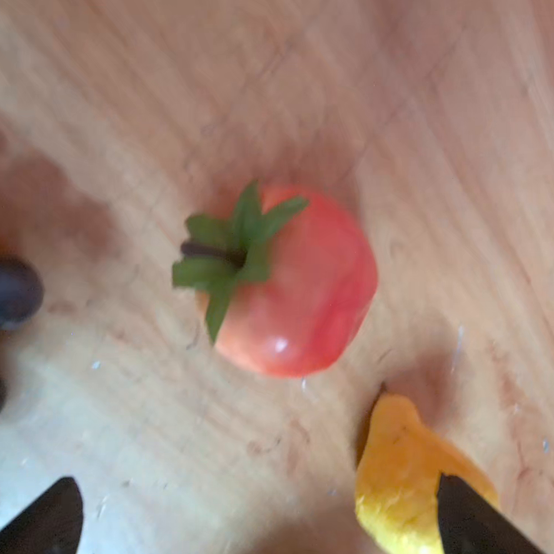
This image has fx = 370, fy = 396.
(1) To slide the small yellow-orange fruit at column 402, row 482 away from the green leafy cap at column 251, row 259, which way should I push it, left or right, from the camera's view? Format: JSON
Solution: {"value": "right"}
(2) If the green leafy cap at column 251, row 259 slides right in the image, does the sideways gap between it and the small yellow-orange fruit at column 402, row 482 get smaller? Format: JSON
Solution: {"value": "yes"}
